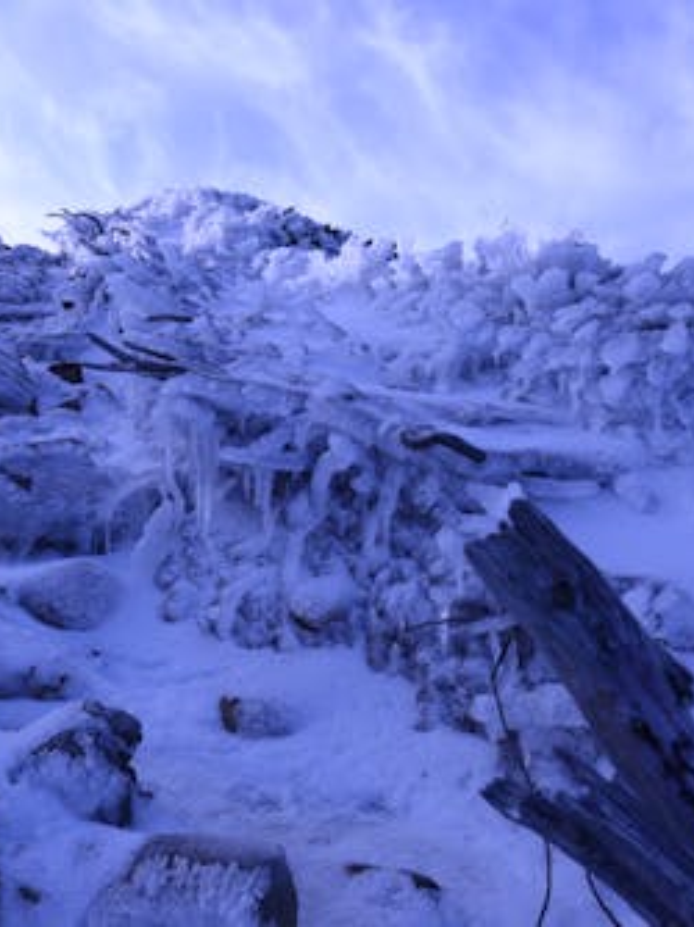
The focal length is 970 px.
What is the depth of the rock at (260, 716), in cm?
354.5
